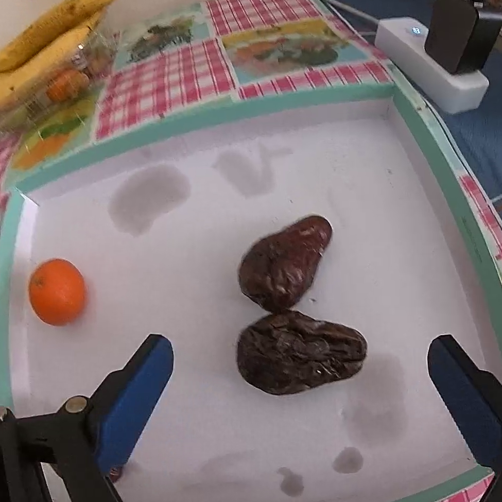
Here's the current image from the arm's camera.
<question>Moving the orange at pixel (57, 284) horizontally to reach the shallow mint-rimmed tray at pixel (375, 447): right or left?</question>
<answer>right</answer>
<question>If the orange at pixel (57, 284) were picked up and set down at the dark wrinkled fruit at pixel (287, 353), which way would it have moved across the image: left or right?</question>
<answer>right</answer>
<question>Is the dark wrinkled fruit at pixel (287, 353) skinnier than 2 cm? True or false?</question>
<answer>false</answer>
<question>Given the shallow mint-rimmed tray at pixel (375, 447), is the orange at pixel (57, 284) down or up from it in the picture?</question>
<answer>up</answer>
<question>Relative to the photo, should the shallow mint-rimmed tray at pixel (375, 447) be pushed down or up so it arrives at the dark wrinkled fruit at pixel (287, 353)?</question>
<answer>up</answer>
